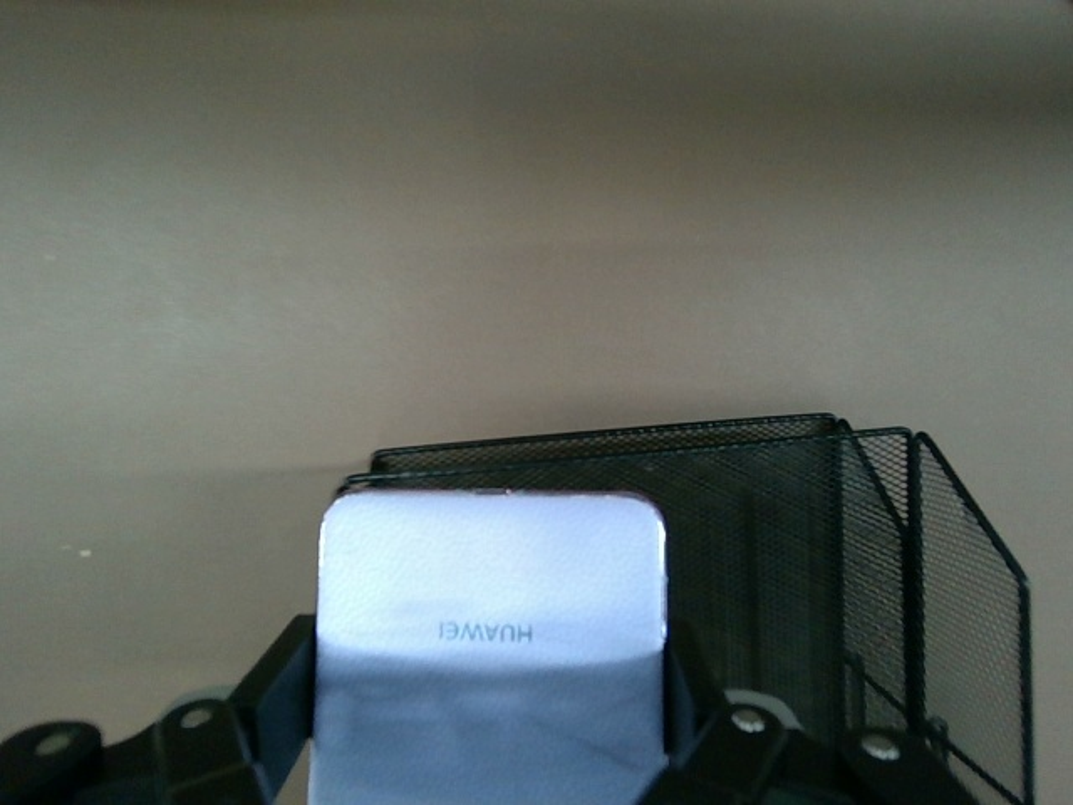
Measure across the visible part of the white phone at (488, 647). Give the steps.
True span ≈ 7.5 cm
Opposite edges: (317, 647), (663, 647)
Span in the image = 663 - 317 = 346 px
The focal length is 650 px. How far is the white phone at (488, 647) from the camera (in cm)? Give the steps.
Depth = focal length * true span / span in the image = 650 * 7.5 / 346 = 14.1 cm
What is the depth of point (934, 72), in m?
0.344
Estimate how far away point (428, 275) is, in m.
0.322
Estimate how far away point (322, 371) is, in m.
0.319
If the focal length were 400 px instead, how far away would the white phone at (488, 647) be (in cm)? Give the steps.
Depth = focal length * true span / span in the image = 400 * 7.5 / 346 = 8.7 cm
